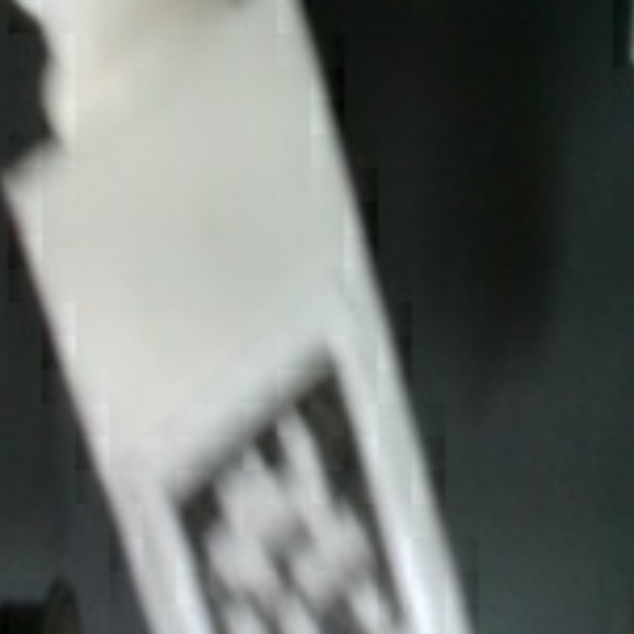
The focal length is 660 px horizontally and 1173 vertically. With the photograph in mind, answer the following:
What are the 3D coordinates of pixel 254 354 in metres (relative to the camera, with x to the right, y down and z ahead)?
(-0.008, 0.003, 0.087)

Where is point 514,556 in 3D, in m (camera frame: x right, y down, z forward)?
(0.037, 0.025, 0.124)

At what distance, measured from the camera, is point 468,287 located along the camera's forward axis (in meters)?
0.119

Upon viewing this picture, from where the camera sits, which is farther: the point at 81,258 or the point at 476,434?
the point at 476,434

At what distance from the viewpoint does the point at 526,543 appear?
12.5 centimetres

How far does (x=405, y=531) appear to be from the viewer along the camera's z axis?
0.302ft

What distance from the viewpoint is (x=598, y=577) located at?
127 mm

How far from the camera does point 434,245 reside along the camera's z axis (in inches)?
4.61

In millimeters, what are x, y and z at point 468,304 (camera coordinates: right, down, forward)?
(27, -1, 119)

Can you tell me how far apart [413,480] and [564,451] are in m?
0.046

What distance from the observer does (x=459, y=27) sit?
11.4cm

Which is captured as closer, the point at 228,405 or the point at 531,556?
the point at 228,405

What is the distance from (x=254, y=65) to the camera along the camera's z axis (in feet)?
0.278

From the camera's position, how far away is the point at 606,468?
12.6cm

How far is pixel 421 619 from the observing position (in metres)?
0.093

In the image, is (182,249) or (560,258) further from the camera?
(560,258)

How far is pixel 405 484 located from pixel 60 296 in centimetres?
4.8

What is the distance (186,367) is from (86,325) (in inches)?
0.51

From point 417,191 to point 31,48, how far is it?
0.066m

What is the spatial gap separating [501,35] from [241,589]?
0.069m
